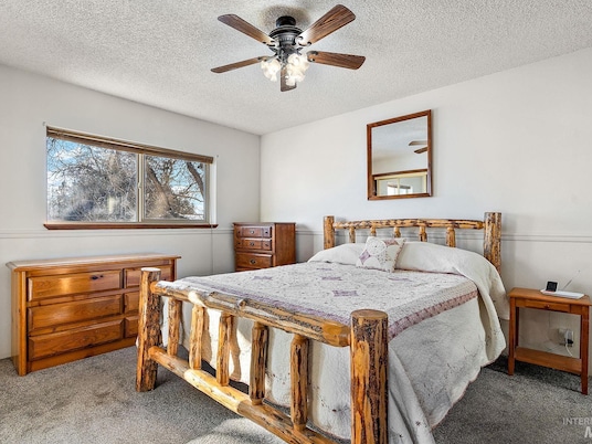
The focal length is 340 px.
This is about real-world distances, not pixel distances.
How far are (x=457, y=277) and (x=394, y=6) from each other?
75.8 inches

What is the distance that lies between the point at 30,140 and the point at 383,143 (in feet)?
11.4

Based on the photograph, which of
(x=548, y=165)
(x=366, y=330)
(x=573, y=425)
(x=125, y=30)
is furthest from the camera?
(x=548, y=165)

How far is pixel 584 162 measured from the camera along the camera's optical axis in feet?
8.83

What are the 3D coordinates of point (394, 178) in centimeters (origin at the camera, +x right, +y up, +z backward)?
(108, 48, -374)

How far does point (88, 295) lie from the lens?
9.49ft

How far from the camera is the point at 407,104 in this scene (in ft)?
12.0

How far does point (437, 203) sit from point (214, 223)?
2768 millimetres

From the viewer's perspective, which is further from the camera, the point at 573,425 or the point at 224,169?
the point at 224,169

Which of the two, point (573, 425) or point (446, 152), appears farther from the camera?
point (446, 152)

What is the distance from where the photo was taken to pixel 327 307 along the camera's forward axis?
68.6 inches

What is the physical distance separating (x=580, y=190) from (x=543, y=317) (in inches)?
42.0

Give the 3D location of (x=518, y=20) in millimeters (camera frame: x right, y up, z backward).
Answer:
(1475, 1338, -2278)

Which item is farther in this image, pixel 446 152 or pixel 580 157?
pixel 446 152

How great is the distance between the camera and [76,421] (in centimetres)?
195

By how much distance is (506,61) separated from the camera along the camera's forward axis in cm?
287

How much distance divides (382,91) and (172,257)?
275cm

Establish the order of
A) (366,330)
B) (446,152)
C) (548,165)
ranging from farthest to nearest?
(446,152) > (548,165) > (366,330)

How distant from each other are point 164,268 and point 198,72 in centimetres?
191

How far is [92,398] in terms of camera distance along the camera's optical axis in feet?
7.27

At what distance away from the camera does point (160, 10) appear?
2.12 meters

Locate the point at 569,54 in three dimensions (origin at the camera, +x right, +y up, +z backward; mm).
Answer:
(2190, 1342, -2762)

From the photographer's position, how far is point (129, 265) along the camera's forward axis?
3.15 metres
